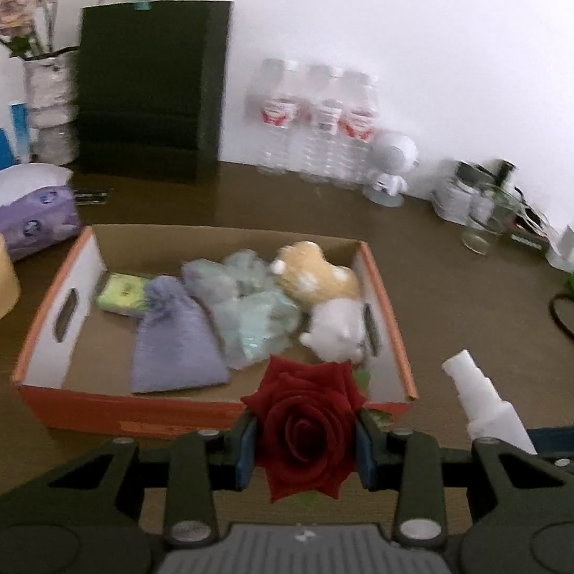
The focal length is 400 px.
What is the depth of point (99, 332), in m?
0.389
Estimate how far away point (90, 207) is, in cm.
56.0
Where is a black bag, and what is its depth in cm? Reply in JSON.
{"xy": [151, 87], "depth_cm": 52.7}
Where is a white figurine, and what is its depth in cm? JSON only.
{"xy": [394, 171], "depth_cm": 67.3}
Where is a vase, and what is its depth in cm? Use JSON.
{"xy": [46, 107], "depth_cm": 54.9}
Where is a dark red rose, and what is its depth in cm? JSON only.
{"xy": [304, 429], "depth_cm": 13.7}
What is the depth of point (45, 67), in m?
0.490
